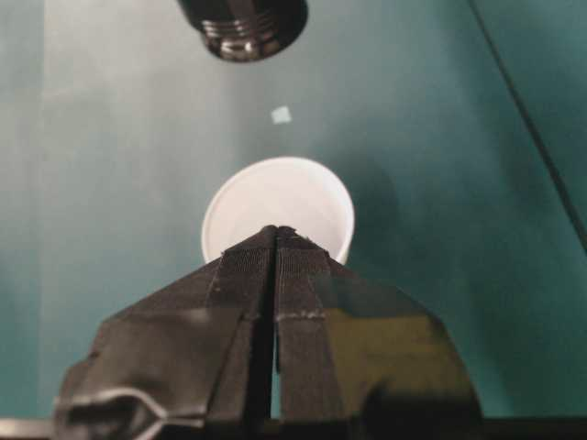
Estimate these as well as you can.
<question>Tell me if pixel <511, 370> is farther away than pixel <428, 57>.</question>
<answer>no</answer>
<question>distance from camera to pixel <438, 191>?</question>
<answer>35.0 centimetres</answer>
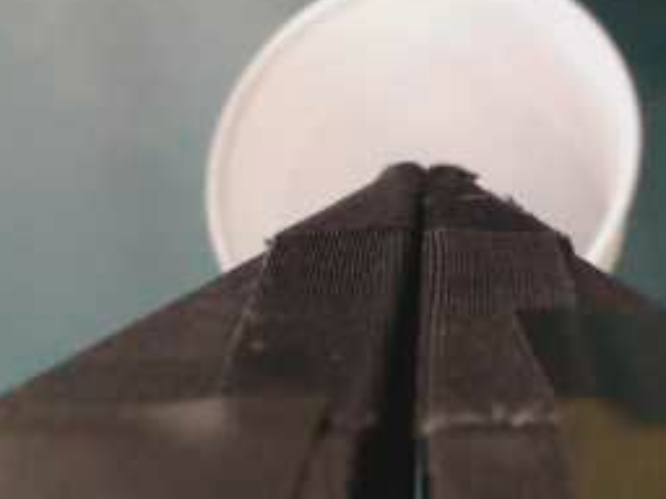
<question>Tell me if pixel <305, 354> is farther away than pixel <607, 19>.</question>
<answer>no</answer>
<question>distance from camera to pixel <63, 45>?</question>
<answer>40.1 centimetres</answer>
